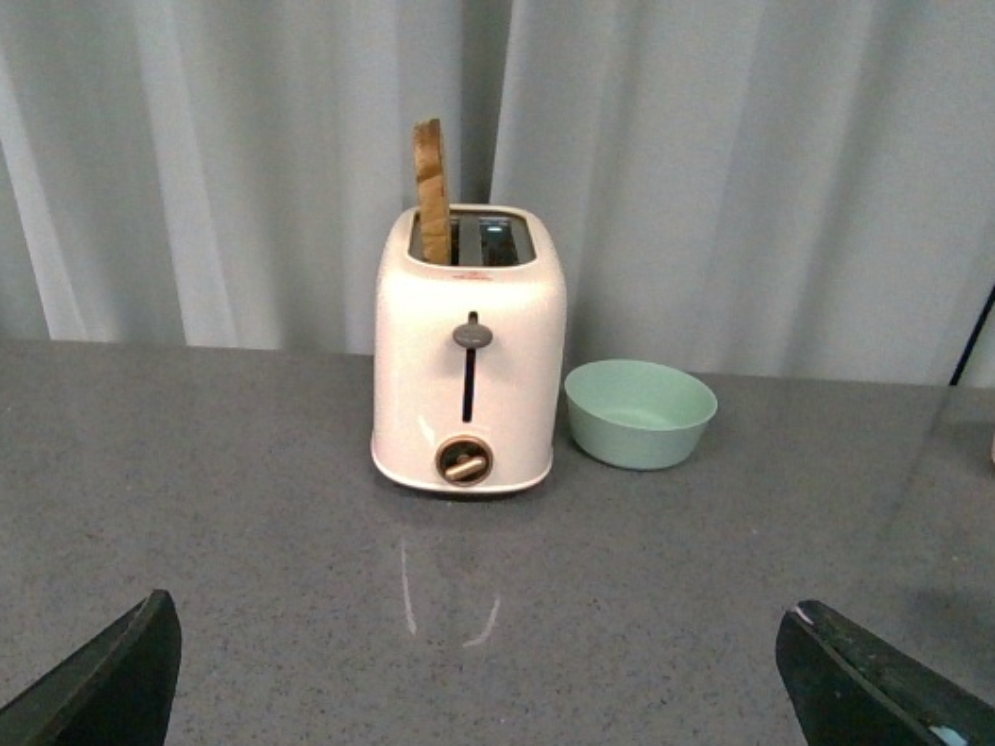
The estimated depth of the toaster seen at x=471, y=329 from the camera is 18.2in.
To line the gripper up with the toaster seen at x=471, y=329, it needs to move 1.3in to the right.
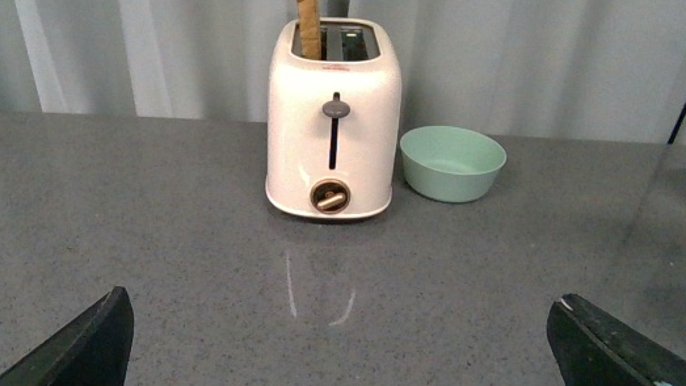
The estimated depth of the toaster seen at x=335, y=105 from the camera is 18.1in.
To line the gripper up with the toaster seen at x=335, y=105, it needs to move 1.3in to the right.
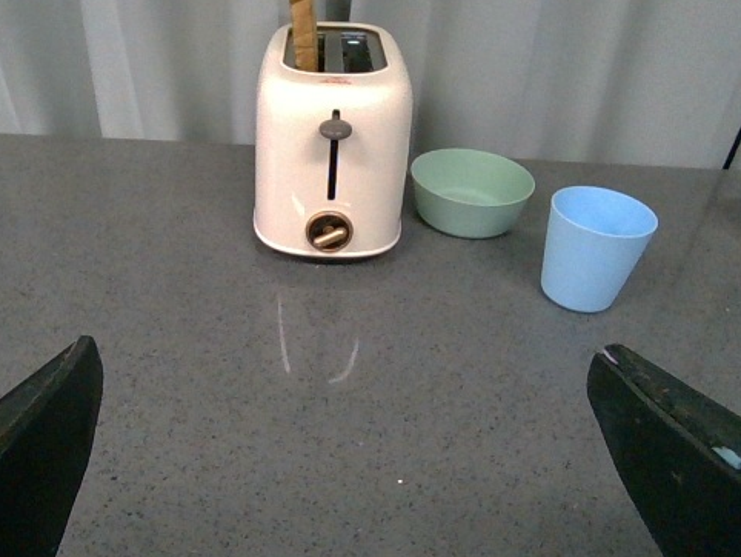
The estimated depth of the toaster seen at x=332, y=125 from the camera is 18.1in.
